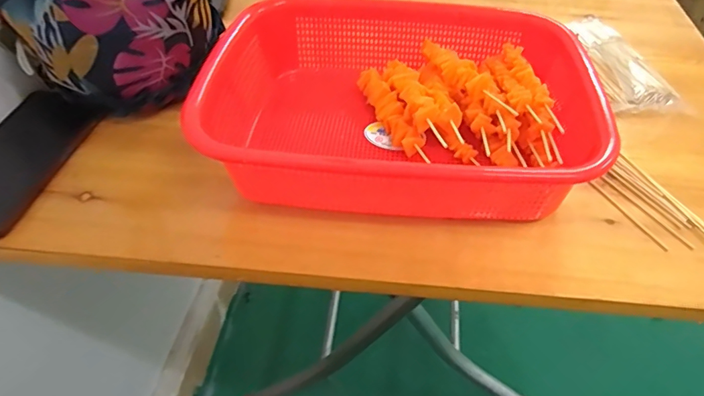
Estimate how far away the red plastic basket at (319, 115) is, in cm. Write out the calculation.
Endpoints: (185, 98), (618, 132)
Real size ≈ 40.2 cm
Apparent size = √((618 − 185)² + (132 − 98)²) = 434 px
Focal length ≈ 480 px
Depth = focal length × real size / apparent size = 480 × 40.2 / 434 = 44.5 cm
